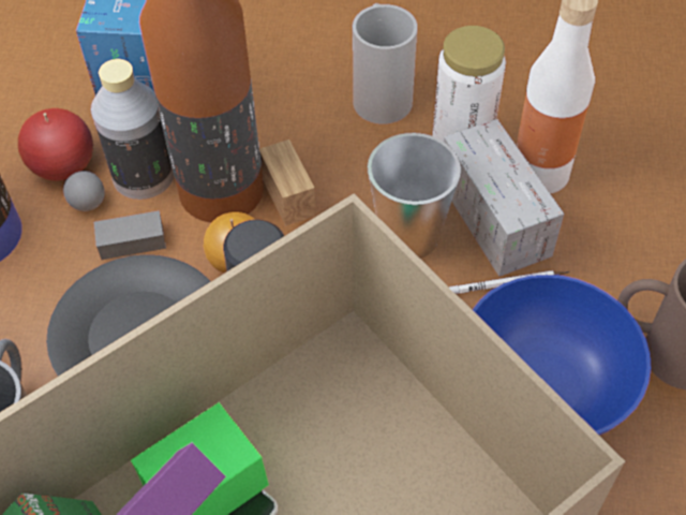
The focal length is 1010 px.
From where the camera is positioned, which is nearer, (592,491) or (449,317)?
(592,491)

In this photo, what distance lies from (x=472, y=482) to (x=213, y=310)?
10.49 inches

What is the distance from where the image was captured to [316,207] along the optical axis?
1.038 m

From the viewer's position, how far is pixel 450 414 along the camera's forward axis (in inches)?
35.33

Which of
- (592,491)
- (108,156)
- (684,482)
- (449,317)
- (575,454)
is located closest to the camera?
(592,491)

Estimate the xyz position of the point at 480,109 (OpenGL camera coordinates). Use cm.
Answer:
(13.5, 14.4, -99.0)

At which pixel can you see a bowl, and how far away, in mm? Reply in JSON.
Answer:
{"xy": [573, 343], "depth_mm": 930}

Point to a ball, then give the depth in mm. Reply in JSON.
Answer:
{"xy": [84, 191], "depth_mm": 1008}

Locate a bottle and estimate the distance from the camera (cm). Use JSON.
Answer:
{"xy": [131, 133], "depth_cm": 96.6}

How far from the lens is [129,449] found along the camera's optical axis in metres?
0.862

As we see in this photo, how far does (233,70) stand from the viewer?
34.45 inches

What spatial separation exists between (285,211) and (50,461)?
340mm

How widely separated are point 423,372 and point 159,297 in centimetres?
26.6

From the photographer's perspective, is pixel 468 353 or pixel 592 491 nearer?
pixel 592 491

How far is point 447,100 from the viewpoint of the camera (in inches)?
39.04

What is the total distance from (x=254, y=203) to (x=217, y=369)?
223mm

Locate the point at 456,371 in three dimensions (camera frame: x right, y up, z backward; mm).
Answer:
(94, -94, -836)

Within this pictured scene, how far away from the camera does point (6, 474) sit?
2.518ft

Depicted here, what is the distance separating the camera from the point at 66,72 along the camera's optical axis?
3.785 ft

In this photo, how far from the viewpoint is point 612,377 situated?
90.0cm
